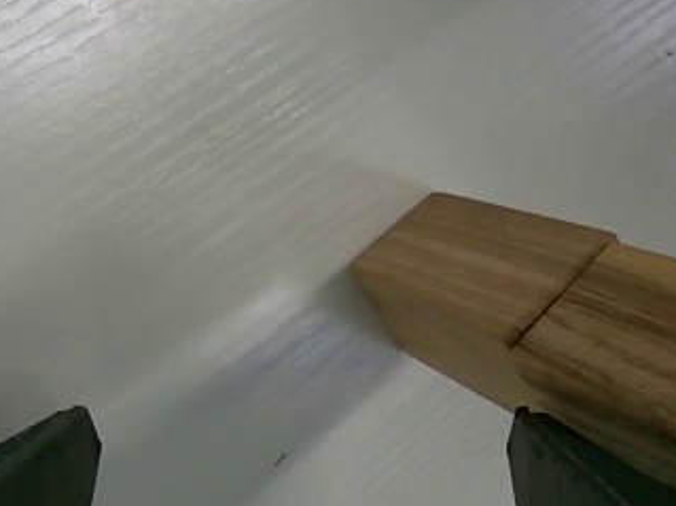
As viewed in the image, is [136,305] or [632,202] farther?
[632,202]

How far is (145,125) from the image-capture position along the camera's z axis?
167 millimetres

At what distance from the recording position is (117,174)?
0.545 feet

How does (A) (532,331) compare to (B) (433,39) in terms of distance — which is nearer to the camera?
(A) (532,331)

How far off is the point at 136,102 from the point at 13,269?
40 millimetres

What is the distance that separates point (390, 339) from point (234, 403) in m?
0.042

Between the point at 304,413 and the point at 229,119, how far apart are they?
71 mm

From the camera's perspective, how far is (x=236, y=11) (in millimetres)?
171

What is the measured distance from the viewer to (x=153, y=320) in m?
0.175

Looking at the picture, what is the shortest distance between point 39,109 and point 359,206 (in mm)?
72

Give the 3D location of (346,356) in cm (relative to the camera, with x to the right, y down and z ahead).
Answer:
(0.2, 2.5, 19.9)

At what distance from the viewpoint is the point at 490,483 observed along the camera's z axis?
23.0 centimetres

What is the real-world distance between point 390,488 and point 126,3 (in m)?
0.133

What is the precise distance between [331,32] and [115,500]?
11.2 centimetres

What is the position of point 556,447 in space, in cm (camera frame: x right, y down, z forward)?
(3.2, 2.8, 11.9)

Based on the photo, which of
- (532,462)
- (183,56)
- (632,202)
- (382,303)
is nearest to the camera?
(532,462)

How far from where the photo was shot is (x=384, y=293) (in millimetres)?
186

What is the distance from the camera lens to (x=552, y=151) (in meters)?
0.216

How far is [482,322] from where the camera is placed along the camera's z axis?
0.151 m

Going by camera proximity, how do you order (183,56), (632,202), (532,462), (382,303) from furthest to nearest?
1. (632,202)
2. (382,303)
3. (183,56)
4. (532,462)

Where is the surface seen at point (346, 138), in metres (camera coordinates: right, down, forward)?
(0.002, -0.025, 0.188)

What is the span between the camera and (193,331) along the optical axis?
0.180 meters
